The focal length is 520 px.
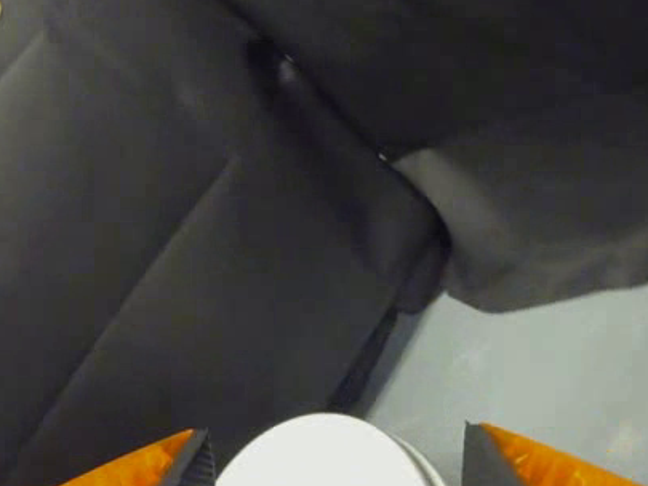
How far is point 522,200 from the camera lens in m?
0.817

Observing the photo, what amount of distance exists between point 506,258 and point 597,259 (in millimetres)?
180

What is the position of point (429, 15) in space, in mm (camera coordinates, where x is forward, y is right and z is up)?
(601, 133, 333)

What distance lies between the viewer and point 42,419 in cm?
66.3

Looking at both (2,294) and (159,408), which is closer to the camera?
(2,294)

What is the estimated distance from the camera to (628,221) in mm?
685

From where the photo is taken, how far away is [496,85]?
0.664m

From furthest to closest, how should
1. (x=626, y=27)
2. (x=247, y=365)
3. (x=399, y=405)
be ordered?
1. (x=399, y=405)
2. (x=247, y=365)
3. (x=626, y=27)

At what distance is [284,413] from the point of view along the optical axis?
841 mm

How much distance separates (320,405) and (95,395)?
381 mm

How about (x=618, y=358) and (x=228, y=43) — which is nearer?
(x=618, y=358)

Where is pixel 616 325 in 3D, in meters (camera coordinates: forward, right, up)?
(0.653, 0.413, -0.137)

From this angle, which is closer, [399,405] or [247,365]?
[247,365]

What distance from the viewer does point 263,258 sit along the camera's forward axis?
79.5 cm

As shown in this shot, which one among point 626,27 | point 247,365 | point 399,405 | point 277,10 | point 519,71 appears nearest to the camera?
point 626,27

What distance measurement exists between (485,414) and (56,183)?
0.738 meters

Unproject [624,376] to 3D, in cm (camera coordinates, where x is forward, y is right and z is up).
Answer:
(59.6, 39.8, -20.7)

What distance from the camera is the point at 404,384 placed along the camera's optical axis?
0.927m

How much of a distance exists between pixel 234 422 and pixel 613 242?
2.238 feet

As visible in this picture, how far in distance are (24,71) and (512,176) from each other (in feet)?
2.509

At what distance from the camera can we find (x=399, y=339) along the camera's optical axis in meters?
0.996

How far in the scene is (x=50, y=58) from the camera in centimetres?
62.0

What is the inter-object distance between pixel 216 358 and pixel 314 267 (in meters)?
0.226
